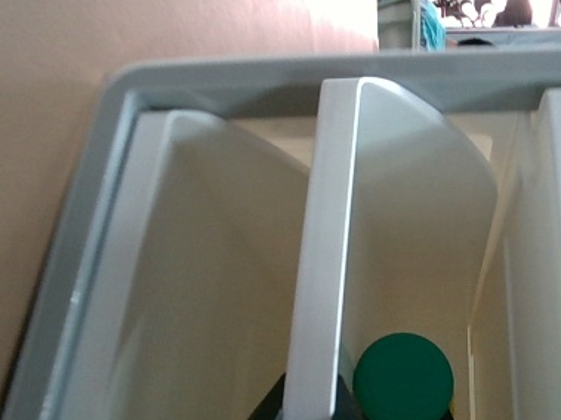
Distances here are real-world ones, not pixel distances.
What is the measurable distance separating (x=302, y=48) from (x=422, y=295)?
0.31 meters

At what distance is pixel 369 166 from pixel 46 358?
117 mm

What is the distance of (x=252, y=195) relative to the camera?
0.24 meters

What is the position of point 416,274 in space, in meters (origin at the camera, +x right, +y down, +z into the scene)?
(0.067, 0.031, 0.276)

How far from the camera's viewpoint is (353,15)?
0.87m

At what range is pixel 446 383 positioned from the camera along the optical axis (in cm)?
23.7

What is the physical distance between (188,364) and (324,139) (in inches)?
4.09

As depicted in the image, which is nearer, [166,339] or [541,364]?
[541,364]

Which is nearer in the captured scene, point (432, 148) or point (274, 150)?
point (432, 148)

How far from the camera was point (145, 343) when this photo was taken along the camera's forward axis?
0.19 m

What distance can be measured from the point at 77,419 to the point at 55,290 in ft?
0.12

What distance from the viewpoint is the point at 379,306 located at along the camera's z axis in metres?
0.28

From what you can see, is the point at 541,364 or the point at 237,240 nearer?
the point at 541,364

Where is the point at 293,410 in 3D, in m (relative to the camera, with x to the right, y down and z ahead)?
(0.003, 0.047, 0.136)

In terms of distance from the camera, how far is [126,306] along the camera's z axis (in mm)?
173

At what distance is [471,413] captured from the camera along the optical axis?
0.30 m

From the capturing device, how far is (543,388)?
0.526ft

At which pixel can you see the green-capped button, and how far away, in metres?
(403, 376), 0.242 metres
